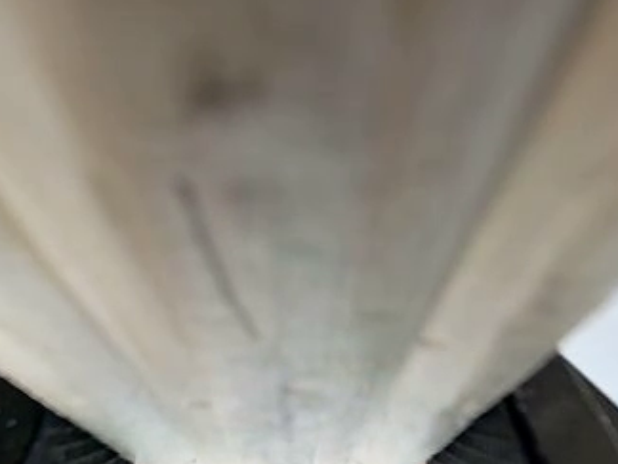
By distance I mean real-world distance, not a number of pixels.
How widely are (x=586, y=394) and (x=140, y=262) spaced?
0.050 meters

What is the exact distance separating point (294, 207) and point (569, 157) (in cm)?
2.1

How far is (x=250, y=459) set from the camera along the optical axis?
72 millimetres

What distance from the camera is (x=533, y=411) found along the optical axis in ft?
0.210

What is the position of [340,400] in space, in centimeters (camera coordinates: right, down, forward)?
(0.3, 1.8, 6.3)

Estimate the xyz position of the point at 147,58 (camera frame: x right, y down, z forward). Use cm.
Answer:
(-1.0, -1.1, 3.6)

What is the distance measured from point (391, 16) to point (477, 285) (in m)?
0.027

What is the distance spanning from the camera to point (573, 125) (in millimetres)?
43

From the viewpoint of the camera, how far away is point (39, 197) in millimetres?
43

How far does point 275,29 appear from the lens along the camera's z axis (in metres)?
0.036

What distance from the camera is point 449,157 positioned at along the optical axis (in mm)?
43

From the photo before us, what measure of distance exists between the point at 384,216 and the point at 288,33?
17 millimetres

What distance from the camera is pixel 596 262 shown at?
0.055 metres

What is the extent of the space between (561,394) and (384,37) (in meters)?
0.047

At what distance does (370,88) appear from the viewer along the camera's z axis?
0.039 metres

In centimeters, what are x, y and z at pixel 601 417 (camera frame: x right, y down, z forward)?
(3.1, 1.9, 6.4)

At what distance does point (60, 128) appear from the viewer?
0.128 feet
